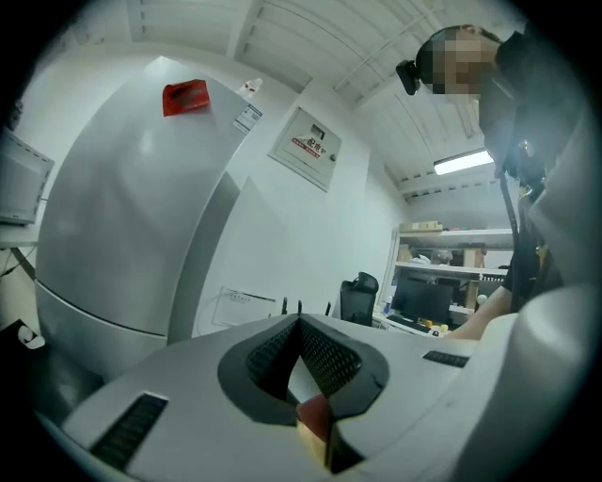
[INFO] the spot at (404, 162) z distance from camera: 67 inches.
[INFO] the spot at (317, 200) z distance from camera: 37 inches.
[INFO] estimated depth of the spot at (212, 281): 24 inches.
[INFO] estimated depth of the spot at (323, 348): 3 inches.
